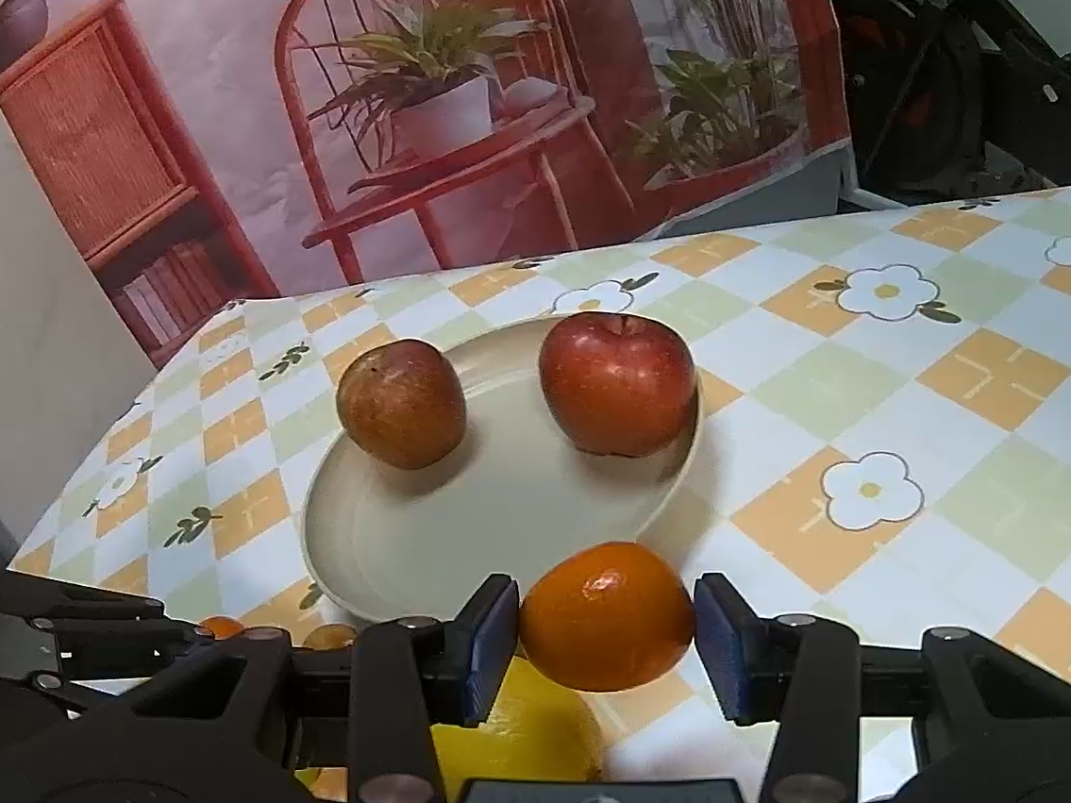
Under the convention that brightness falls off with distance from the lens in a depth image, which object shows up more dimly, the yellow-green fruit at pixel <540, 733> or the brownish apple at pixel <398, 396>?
the brownish apple
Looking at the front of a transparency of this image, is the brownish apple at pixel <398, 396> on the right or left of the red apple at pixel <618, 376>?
left
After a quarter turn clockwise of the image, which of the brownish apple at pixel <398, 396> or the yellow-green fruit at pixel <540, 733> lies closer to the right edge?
the brownish apple
